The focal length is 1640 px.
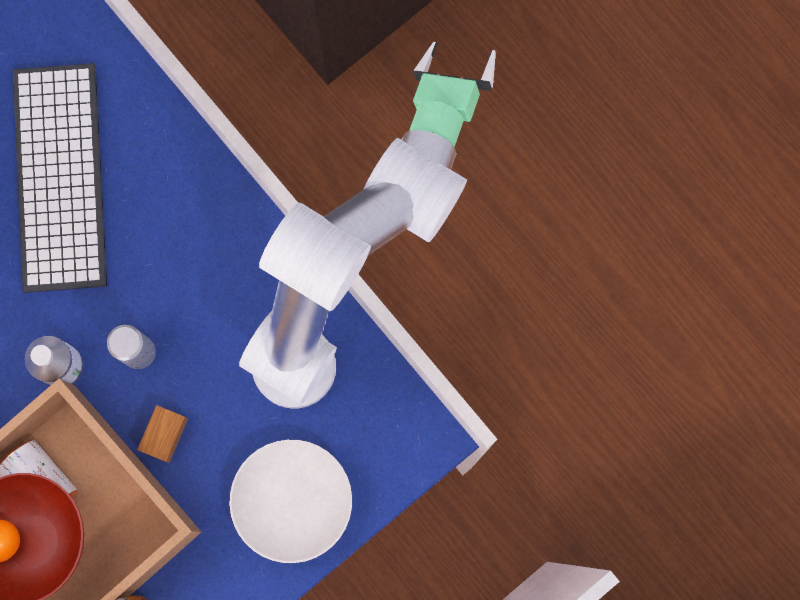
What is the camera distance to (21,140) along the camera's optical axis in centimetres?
258.4

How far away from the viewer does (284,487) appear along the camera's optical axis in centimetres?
251.6

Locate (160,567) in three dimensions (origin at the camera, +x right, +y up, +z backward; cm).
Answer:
(-36.3, -40.5, -248.9)

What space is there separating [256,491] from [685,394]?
1.269 meters

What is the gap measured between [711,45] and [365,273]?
905 mm

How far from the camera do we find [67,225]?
100.93 inches

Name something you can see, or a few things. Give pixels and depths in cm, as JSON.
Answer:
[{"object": "keyboard", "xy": [59, 178], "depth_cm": 257.5}, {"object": "bottle", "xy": [53, 360], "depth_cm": 242.1}]

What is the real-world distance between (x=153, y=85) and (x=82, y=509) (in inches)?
26.59

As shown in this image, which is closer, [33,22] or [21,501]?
[21,501]

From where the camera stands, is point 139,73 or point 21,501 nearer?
point 21,501

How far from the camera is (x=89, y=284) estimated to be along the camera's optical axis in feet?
8.376

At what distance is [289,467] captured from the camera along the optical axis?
2.519m

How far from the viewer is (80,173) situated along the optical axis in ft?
8.459

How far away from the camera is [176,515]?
2.396m

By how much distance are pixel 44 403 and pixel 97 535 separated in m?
0.232

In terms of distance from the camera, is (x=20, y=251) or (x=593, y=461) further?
(x=593, y=461)

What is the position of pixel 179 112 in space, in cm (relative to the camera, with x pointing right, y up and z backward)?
(-35.0, 29.7, -260.7)

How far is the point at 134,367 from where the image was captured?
2518 mm
